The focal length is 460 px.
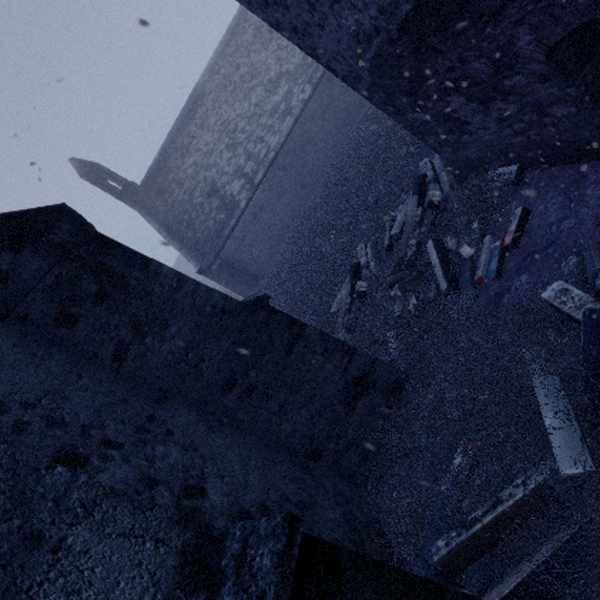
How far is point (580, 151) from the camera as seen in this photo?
450 centimetres

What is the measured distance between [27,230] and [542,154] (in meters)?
5.26

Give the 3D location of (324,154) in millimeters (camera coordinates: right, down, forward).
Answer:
(1460, -8018, 25402)

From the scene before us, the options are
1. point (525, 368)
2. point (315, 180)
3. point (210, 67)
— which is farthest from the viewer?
point (210, 67)

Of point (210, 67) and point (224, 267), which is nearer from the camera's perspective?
point (224, 267)

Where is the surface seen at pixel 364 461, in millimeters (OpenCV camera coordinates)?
(696, 1709, 4745)

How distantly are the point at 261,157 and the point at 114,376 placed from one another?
23.0m

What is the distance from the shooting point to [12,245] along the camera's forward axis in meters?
4.02

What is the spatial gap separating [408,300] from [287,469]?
2895mm

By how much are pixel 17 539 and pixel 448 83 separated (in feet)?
17.0

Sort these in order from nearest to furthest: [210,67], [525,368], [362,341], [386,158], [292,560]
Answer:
[292,560]
[525,368]
[362,341]
[386,158]
[210,67]

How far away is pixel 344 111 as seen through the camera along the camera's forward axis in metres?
25.0

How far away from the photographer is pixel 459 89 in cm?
480

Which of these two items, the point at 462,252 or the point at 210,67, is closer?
the point at 462,252

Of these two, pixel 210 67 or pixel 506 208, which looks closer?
pixel 506 208

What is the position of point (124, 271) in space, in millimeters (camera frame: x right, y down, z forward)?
(-1530, -247, 4252)

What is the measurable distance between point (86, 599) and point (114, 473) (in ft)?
6.23

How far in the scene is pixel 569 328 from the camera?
3191 mm

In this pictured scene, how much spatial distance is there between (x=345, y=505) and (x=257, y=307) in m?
2.04

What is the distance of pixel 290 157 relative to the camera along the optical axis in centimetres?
2529

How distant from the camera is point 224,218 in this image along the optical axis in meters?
26.1

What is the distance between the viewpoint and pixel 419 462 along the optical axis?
4.32 metres

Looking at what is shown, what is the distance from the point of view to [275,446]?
4474 mm
